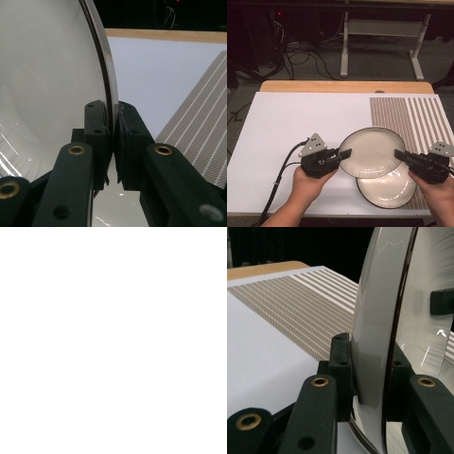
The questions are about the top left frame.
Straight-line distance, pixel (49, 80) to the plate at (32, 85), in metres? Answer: 0.021 metres
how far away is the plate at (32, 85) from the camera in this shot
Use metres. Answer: 0.162 metres
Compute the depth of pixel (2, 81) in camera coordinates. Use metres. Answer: 0.175 metres
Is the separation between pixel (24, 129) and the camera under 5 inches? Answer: no
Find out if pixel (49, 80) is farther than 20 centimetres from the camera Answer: no
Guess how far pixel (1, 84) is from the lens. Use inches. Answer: 6.9 inches
